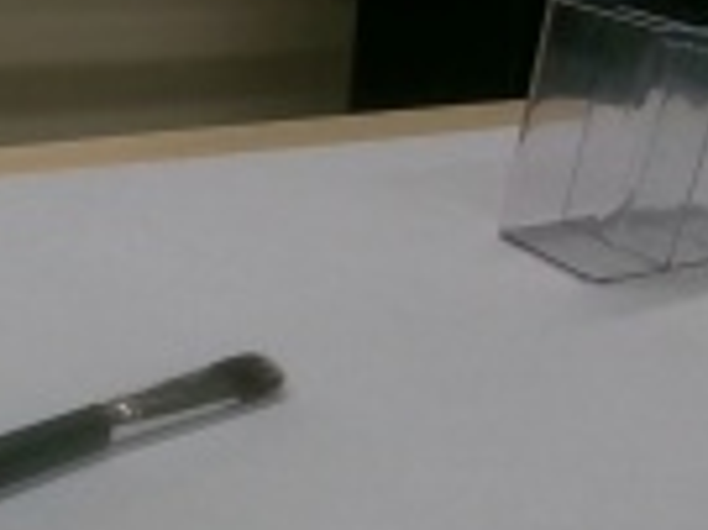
I need to know if the organizer at column 673, row 133 is closer than 70 cm to the camera.
yep
Q: distance between the organizer at column 673, row 133 and the makeup brush at column 60, row 443 in centimeters?
approximately 27.1 cm
Does the makeup brush at column 60, row 443 appear closer to the camera than pixel column 516, row 354 in this picture?
yep
In this image, which is closer: pixel column 259, row 280 or pixel column 291, row 453?
pixel column 291, row 453
In terms of depth, which comes first from the camera: pixel column 668, row 2 or pixel column 39, row 112?
pixel column 668, row 2
Along the viewing direction, how far away is pixel column 516, row 322 in centimeters?
approximately 41.7 cm
What is the depth value of pixel column 700, row 55 in centimeters?
approximately 44.3 cm
How long would a straight line from pixel column 516, row 354 to pixel column 259, row 280 be in centimeters?
approximately 9.4 cm
